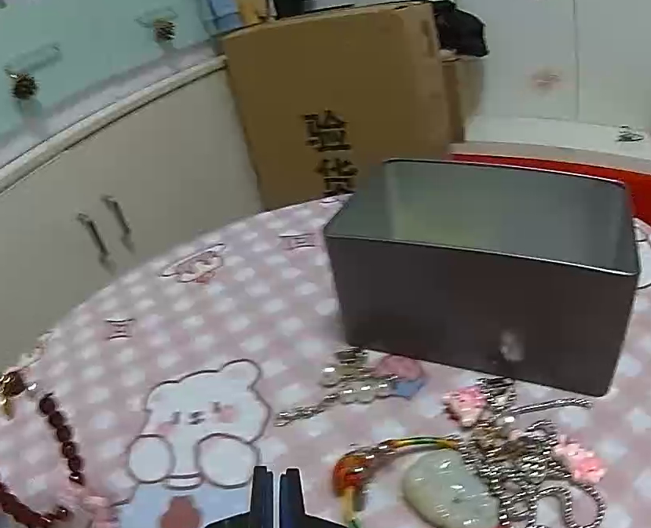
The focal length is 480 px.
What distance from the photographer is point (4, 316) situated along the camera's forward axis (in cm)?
64.7

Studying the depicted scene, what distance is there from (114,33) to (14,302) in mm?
629

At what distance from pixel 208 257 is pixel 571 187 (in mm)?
260

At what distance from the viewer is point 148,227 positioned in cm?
93.7

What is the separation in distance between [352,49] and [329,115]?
6.90 inches

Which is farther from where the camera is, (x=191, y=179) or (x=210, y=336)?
(x=191, y=179)

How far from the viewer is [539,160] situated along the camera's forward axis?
1298mm

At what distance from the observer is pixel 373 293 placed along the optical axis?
22.8cm

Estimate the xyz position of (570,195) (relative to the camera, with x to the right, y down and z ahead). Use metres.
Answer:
(0.133, -0.042, 0.240)

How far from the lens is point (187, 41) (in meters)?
1.12

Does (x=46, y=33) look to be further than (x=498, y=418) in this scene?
Yes

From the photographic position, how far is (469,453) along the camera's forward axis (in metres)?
0.18

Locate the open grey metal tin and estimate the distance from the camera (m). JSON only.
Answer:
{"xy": [486, 314], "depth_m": 0.204}

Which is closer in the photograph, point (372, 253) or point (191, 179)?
point (372, 253)

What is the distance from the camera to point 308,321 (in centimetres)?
27.9

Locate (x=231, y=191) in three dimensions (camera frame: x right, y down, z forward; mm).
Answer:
(-227, -184, 1176)

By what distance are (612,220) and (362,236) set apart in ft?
0.46

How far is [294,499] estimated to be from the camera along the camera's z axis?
0.10 m
